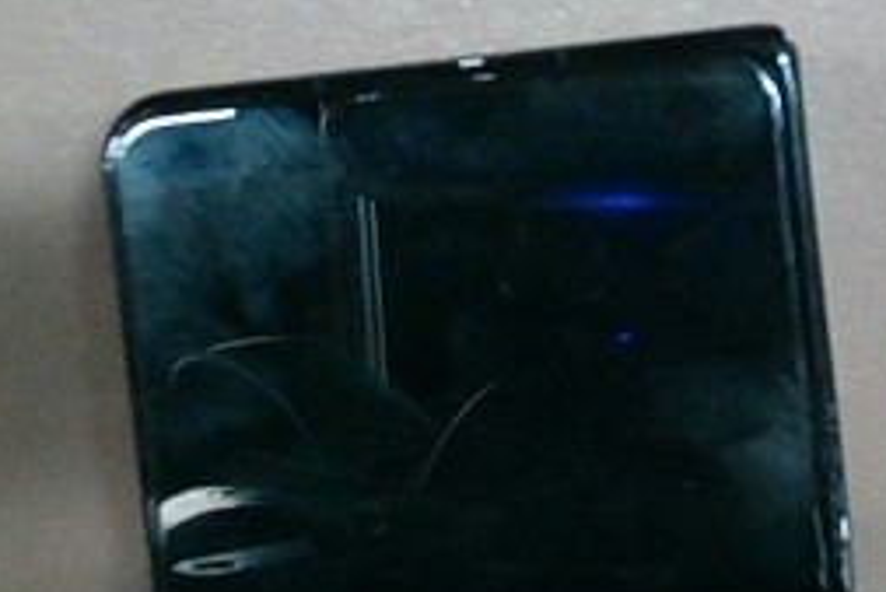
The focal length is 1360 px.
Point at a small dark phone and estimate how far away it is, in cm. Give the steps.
Pixel: (478, 320)
Opposite edges: (156, 562), (842, 486)
Span in the image = sqrt((842 - 156)^2 + (562 - 486)^2) = 690 px
Real span: about 7.0 cm
Distance = focal length * real span / span in the image = 1360 * 7.0 / 690 = 13.8 cm
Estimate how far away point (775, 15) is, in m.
0.16
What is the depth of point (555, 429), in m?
0.14
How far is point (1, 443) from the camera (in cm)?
14.6
